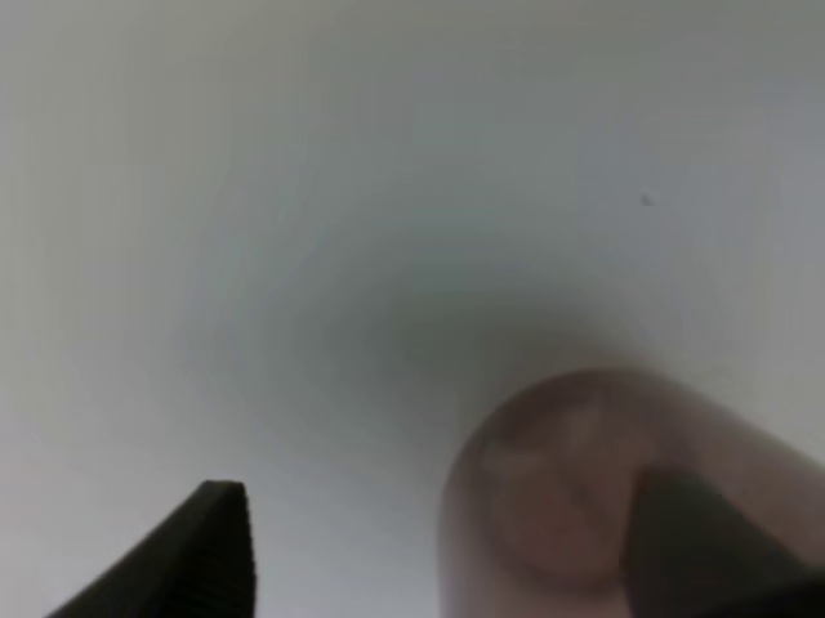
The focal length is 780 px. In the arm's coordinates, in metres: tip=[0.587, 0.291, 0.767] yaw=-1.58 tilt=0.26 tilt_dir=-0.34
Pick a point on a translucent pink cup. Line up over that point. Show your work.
Translucent pink cup: pixel (567, 489)
Going straight down, the gripper lands at: (420, 433)
Gap right in the picture ≈ 0.030 m
Gap up in the picture ≈ -0.013 m
Picture right, in the arm's axes = (cos(yaw), sin(yaw)) = (cos(-1.58), sin(-1.58)) = (-0.009, -1.000)
Picture up, in the arm's axes = (-sin(yaw), cos(yaw)) = (1.000, -0.009)
Move = gap right × picture right + gap up × picture up = 0.030 × (-0.009, -1.000) + (-0.013) × (1.000, -0.009) = (-0.013, -0.030) m
Target = tip + move = (0.587, 0.291) + (-0.013, -0.030) = (0.574, 0.261) m
Length of the move = √((-0.013)² + (-0.030)²) = 0.033 m
Already lined up (within 0.02 m)? 0.033 ≥ 0.02, so no
